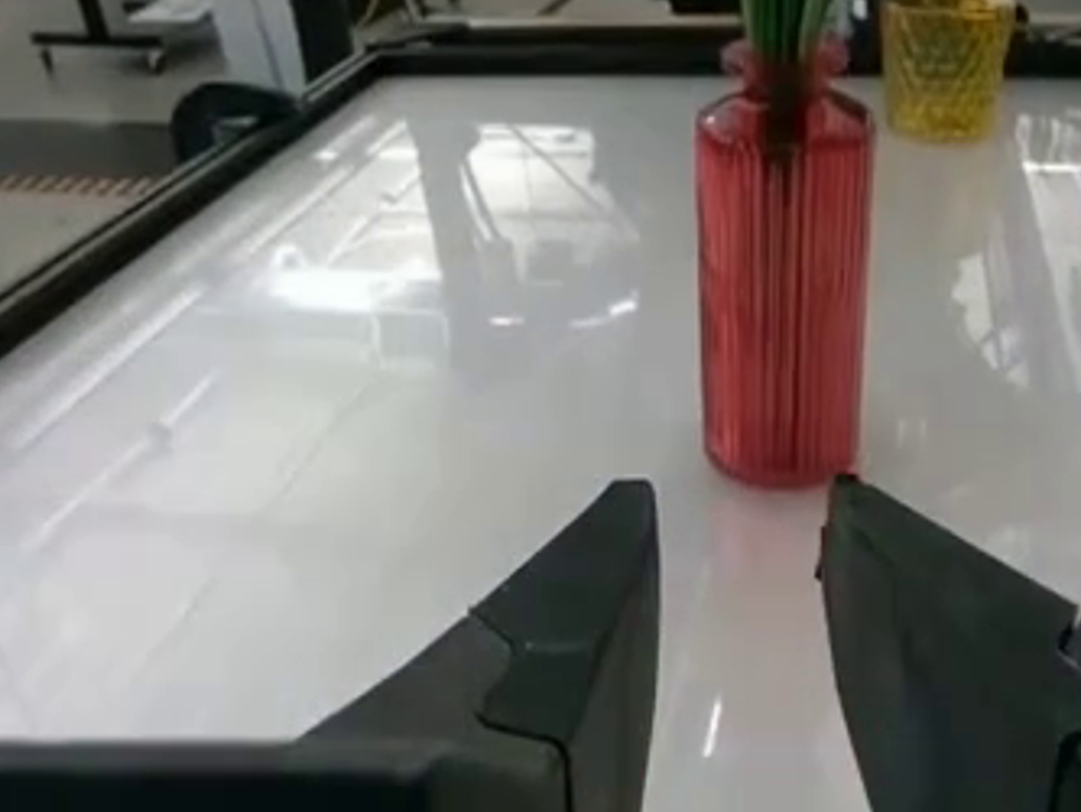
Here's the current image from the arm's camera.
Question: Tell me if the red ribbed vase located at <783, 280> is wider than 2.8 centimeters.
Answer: yep

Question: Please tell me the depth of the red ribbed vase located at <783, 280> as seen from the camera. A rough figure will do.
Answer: approximately 29 centimeters

